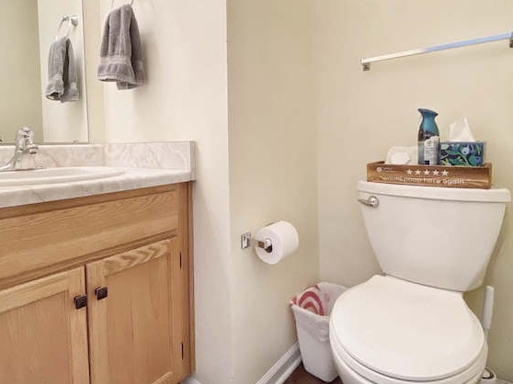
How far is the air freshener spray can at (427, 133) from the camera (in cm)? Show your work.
Endpoints: (428, 109), (428, 165)
True size ~ 19.8 cm
Apparent size = 165 - 109 = 56 px
Focal length ~ 330 px
Depth = focal length * true size / apparent size = 330 * 19.8 / 56 = 116.7 cm
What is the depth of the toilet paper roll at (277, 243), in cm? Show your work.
Endpoints: (256, 241), (299, 241)
True size ~ 14.7 cm
Apparent size = 299 - 256 = 43 px
Depth = focal length * true size / apparent size = 330 * 14.7 / 43 = 112.8 cm
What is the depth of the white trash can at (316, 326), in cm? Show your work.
Endpoints: (328, 282), (318, 379)
True size ~ 38.5 cm
Apparent size = sqrt((328 - 318)**2 + (379 - 282)**2) = 98 px
Depth = focal length * true size / apparent size = 330 * 38.5 / 98 = 129.6 cm
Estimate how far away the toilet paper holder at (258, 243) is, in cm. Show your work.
Endpoints: (240, 240), (272, 245)
True size ~ 11.1 cm
Apparent size = sqrt((272 - 240)**2 + (245 - 240)**2) = 32 px
Depth = focal length * true size / apparent size = 330 * 11.1 / 32 = 114.5 cm
